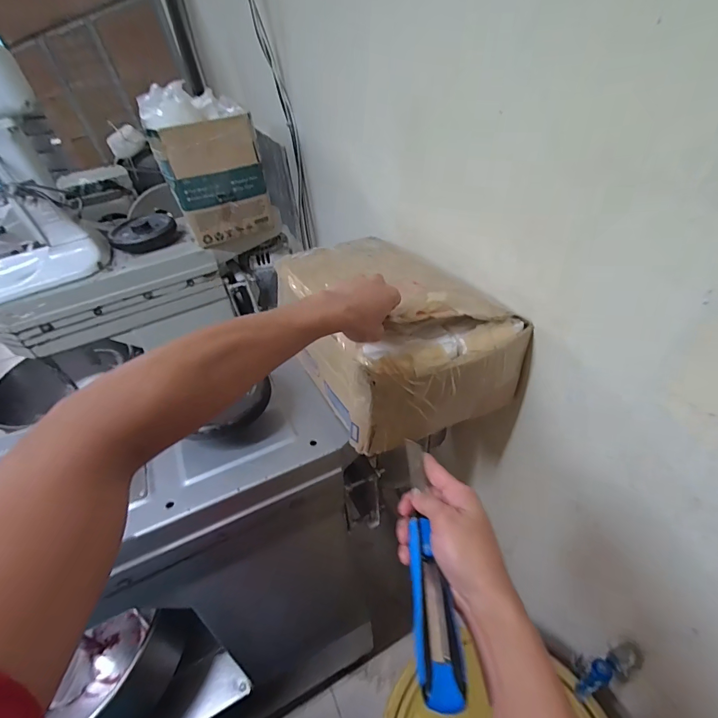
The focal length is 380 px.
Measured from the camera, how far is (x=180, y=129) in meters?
0.964

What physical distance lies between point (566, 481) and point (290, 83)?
1.256 metres

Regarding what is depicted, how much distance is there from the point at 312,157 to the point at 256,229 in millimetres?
296

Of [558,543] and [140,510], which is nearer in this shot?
[140,510]

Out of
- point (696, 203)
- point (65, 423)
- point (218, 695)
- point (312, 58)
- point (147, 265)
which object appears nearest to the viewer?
point (65, 423)

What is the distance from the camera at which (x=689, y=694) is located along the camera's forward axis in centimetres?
61.9

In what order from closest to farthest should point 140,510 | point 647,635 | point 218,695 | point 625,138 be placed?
1. point 625,138
2. point 140,510
3. point 647,635
4. point 218,695

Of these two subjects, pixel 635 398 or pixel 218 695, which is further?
pixel 218 695

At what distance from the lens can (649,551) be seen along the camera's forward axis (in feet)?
1.879

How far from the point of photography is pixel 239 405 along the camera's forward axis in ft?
1.942

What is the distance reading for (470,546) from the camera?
0.307 meters

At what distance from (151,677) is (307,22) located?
5.159 feet

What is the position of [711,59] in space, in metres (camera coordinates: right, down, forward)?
(0.290, -0.245, 0.314)

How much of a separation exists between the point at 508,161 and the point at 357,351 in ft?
1.166

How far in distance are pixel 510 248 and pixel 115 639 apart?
1227 mm

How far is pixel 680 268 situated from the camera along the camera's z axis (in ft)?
1.286

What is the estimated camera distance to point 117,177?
6.085ft

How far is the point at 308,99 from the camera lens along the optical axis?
110.1cm

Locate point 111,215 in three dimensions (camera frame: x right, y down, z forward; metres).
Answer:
(-1.026, -0.593, 1.584)

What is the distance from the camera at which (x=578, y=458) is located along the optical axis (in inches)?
24.45

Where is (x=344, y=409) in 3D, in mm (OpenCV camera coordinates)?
(-23, 80, 614)

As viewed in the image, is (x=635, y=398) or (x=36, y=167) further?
(x=36, y=167)

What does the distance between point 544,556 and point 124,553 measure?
784 mm
